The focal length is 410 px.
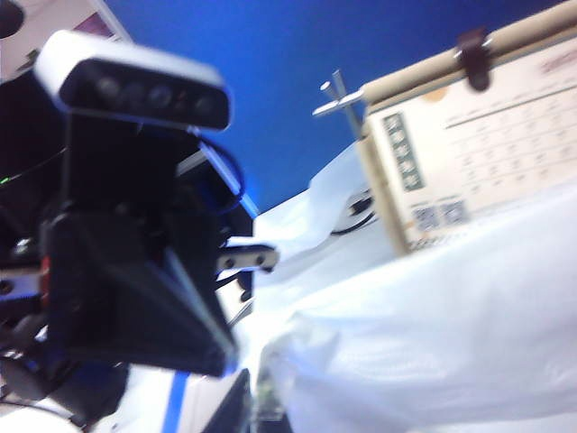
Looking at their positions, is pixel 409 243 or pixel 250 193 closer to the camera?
pixel 409 243

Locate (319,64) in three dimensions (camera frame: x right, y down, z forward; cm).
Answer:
(3.0, -17.2, 46.8)

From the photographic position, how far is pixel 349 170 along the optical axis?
1.503ft

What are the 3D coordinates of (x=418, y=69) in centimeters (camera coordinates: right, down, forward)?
(8.7, -10.2, 28.7)

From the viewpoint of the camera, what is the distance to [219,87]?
182 millimetres

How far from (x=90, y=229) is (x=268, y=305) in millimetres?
277

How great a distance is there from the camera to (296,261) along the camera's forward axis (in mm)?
451

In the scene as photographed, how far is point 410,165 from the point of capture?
0.311 m

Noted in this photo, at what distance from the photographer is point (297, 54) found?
463 millimetres

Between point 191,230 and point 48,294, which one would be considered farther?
point 191,230

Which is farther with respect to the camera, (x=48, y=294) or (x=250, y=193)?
(x=250, y=193)

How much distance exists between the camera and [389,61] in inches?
18.23

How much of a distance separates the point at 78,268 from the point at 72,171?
0.040 metres

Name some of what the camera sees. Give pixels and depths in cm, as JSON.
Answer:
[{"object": "calendar", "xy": [479, 153], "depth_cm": 28.5}]

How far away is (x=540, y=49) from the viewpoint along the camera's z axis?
24.9cm

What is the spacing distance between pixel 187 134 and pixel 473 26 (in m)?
0.378

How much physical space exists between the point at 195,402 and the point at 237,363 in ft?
1.026

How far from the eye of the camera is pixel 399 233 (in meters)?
0.333
